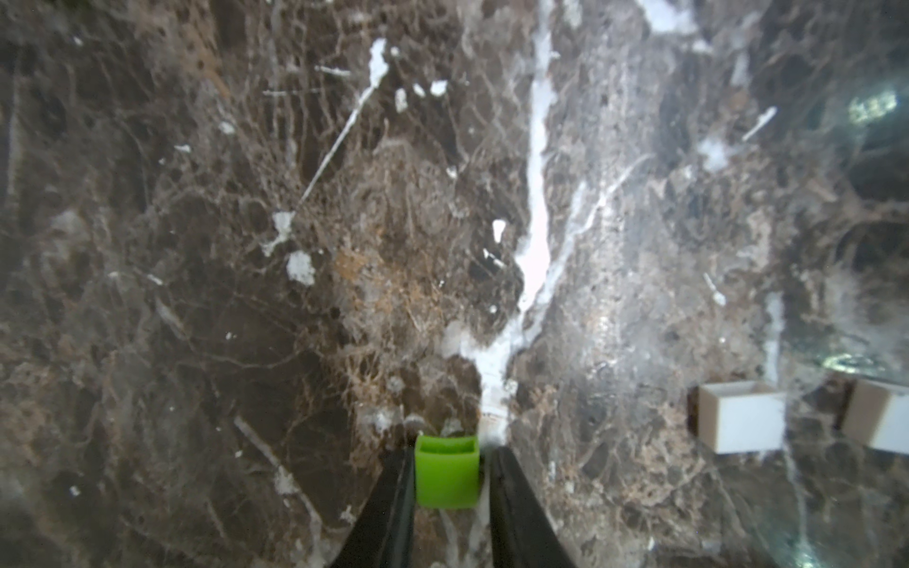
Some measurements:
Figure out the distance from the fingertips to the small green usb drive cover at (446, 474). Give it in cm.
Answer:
0.5cm
